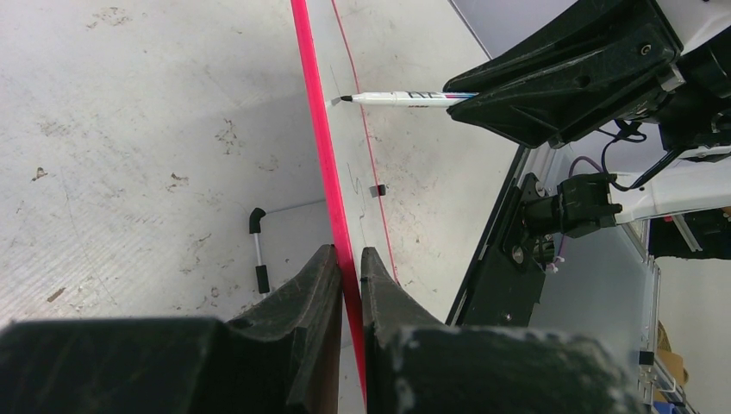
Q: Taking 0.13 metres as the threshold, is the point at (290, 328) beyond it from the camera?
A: No.
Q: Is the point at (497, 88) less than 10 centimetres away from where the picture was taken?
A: No.
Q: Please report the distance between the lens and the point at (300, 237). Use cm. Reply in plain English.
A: The z-distance from the camera to the point at (300, 237) is 39.6 centimetres.
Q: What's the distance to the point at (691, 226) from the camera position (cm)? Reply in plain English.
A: The camera sees the point at (691, 226) at a depth of 134.9 centimetres.
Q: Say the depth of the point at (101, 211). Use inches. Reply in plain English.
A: Relative to the camera, the point at (101, 211) sits at a depth of 11.7 inches.
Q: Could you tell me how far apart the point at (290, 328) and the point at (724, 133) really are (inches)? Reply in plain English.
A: The distance of the point at (290, 328) from the point at (724, 133) is about 15.1 inches.
